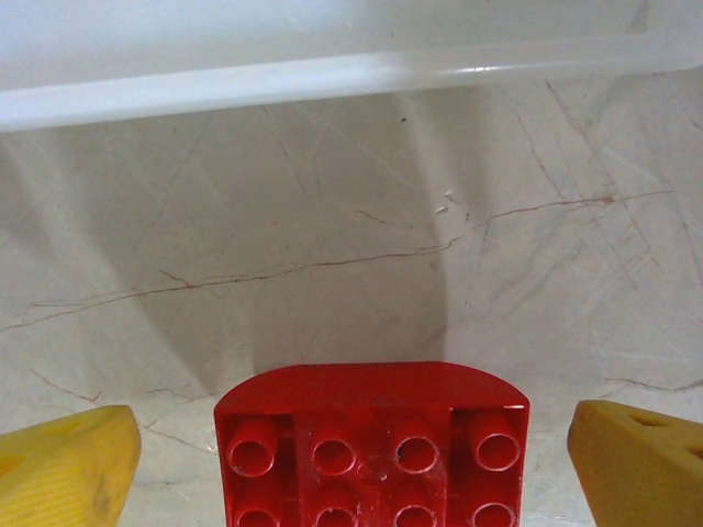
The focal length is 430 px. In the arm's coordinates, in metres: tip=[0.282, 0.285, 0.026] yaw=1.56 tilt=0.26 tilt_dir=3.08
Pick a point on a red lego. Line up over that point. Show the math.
Red lego: pixel (401, 444)
Spot straight below the gripper: (353, 427)
Offset right in the image ≈ 0.009 m
Offset up in the image ≈ 0.001 m
Image right, in the arm's axes = (cos(yaw), sin(yaw)) = (cos(1.56), sin(1.56)) = (0.011, 1.000)
Image up, in the arm's axes = (-sin(yaw), cos(yaw)) = (-1.000, 0.011)
Move = offset right · image right + offset up · image up = 0.009 · (0.011, 1.000) + 0.001 · (-1.000, 0.011) = (-0.001, 0.009) m
Target = tip + move = (0.282, 0.285) + (-0.001, 0.009) = (0.281, 0.294) m
Distance to move = √((-0.001)² + 0.009²) = 0.009 m
Already lined up (within 0.02 m)? 0.009 < 0.02, so yes
